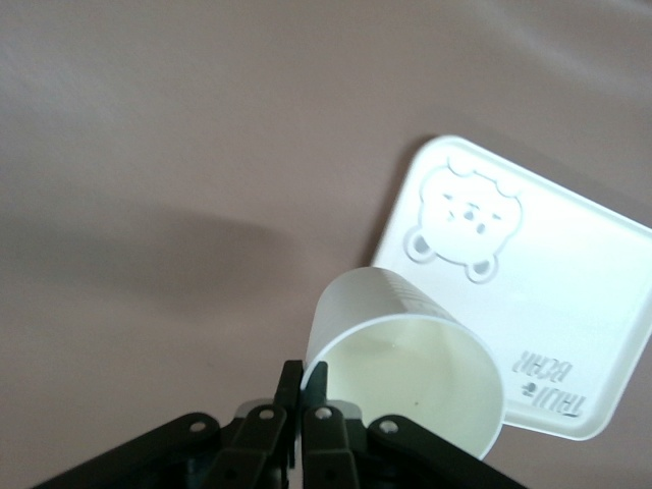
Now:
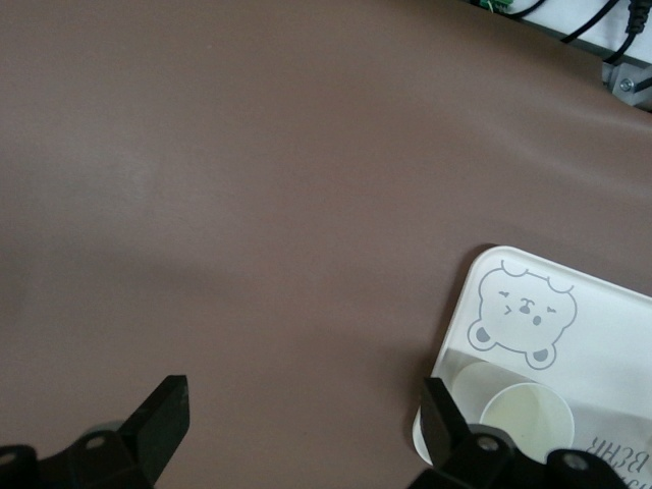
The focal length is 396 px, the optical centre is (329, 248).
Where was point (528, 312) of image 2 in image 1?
[472, 219]
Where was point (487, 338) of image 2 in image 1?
[426, 248]
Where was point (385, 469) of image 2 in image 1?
hidden
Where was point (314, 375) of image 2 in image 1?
[218, 295]
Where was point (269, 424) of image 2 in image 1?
[162, 356]
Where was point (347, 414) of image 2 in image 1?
[261, 339]
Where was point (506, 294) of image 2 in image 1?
[450, 198]
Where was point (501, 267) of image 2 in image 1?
[447, 165]
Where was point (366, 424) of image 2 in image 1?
[283, 350]
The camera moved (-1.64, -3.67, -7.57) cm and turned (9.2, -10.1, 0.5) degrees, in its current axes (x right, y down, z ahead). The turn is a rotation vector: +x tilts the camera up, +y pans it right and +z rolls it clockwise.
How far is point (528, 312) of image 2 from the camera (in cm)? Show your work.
Match in image 1: (472, 219)
Lens distortion: small
Without the rotation = (472, 219) rotated by (-9.2, 10.1, -0.5) degrees = (558, 281)
Disparity in y = 281 - 312 = -31 px
Pixels from centre = 281 - 248 = 33 px
Depth = (focal length * move down - pixels from centre * move ahead) / disparity = (396 * (-3.67) - 33 * (-7.57)) / (-31) = (-1453.32 - (-249.81)) / (-31) = -1203.51 / (-31) = 38.8 cm
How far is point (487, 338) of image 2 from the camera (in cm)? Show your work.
Match in image 1: (426, 248)
Lens distortion: small
Without the rotation = (426, 248) rotated by (-9.2, 10.1, -0.5) degrees = (507, 313)
Disparity in y = 313 - 338 = -25 px
Pixels from centre = 313 - 248 = 65 px
Depth = (focal length * move down - pixels from centre * move ahead) / disparity = (396 * (-3.67) - 65 * (-7.57)) / (-25) = (-1453.32 - (-492.05)) / (-25) = -961.27 / (-25) = 38.5 cm
